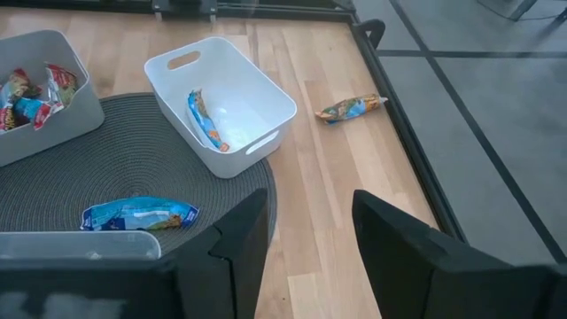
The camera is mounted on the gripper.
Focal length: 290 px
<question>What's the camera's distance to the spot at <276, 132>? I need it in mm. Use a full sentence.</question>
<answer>The spot at <276, 132> appears at a camera distance of 401 mm.</answer>
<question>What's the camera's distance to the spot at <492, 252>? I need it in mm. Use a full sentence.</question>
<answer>The spot at <492, 252> appears at a camera distance of 1385 mm.</answer>
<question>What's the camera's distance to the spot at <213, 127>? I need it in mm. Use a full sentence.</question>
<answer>The spot at <213, 127> appears at a camera distance of 420 mm.</answer>
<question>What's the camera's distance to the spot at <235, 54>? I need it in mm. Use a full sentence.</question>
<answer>The spot at <235, 54> appears at a camera distance of 453 mm.</answer>
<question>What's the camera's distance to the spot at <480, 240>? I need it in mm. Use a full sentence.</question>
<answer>The spot at <480, 240> appears at a camera distance of 1409 mm.</answer>
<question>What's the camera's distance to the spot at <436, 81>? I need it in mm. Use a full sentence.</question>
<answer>The spot at <436, 81> appears at a camera distance of 2028 mm.</answer>
